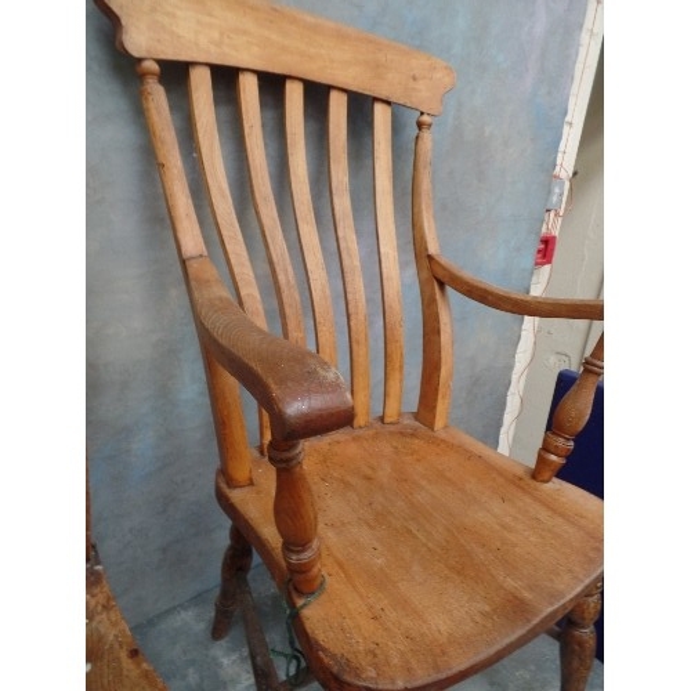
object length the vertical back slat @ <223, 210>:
25.0 inches
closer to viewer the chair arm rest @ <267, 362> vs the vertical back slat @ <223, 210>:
the chair arm rest
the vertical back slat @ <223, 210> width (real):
1.1 inches
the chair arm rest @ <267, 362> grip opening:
2.8 inches
